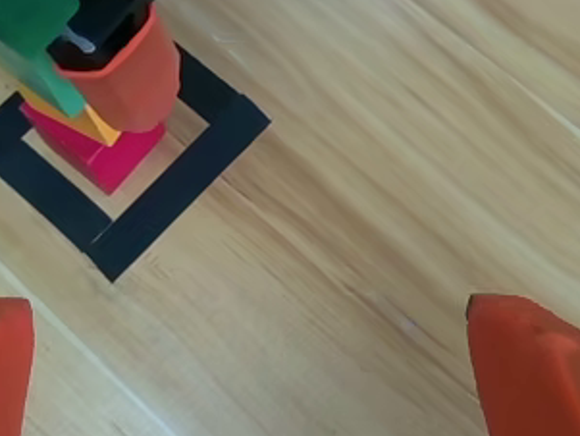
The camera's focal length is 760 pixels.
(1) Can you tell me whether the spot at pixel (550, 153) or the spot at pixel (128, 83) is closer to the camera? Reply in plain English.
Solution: The spot at pixel (128, 83) is closer.
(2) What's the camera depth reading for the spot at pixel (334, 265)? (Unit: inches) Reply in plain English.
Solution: About 13.0 in from the camera.
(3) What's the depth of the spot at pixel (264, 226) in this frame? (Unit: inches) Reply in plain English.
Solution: Somewhere near 13.2 in.
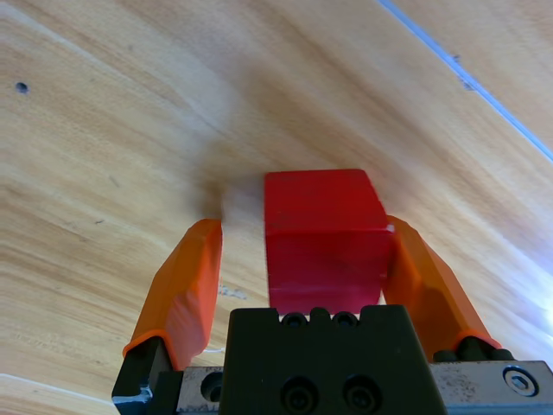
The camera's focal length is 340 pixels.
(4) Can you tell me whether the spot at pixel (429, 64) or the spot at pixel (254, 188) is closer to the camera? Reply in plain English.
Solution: The spot at pixel (429, 64) is closer.
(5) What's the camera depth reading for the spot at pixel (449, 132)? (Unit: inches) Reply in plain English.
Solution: About 5.1 in from the camera.
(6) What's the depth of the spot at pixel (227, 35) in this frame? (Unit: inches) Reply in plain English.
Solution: Somewhere near 4.3 in.
